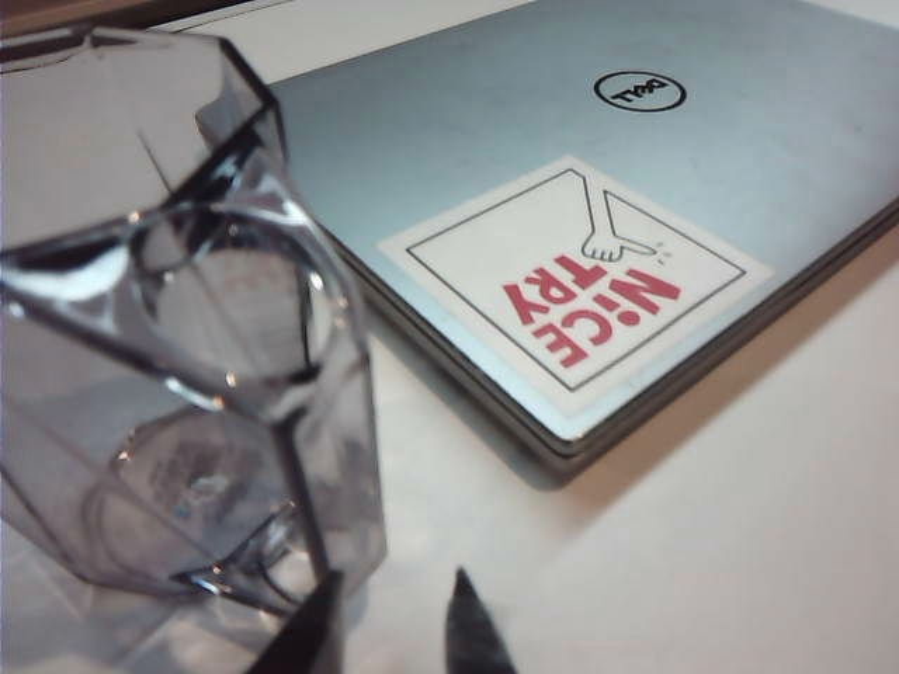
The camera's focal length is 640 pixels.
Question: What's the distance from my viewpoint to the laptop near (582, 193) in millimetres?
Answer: 230 mm

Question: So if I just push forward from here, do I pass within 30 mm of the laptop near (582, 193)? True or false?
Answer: false

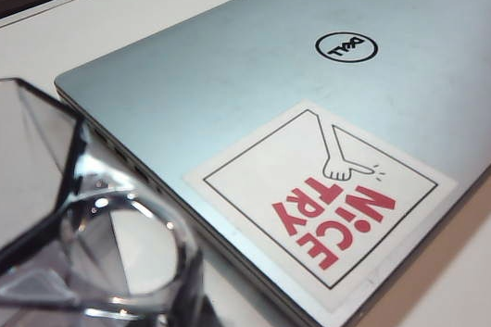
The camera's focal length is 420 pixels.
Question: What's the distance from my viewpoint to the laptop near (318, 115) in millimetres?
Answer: 232 mm

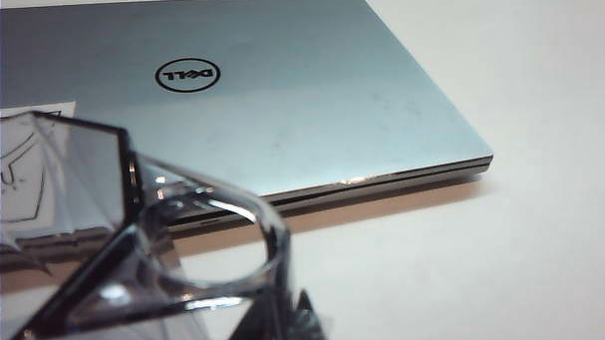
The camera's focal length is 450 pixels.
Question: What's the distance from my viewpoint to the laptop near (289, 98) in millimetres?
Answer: 282 mm

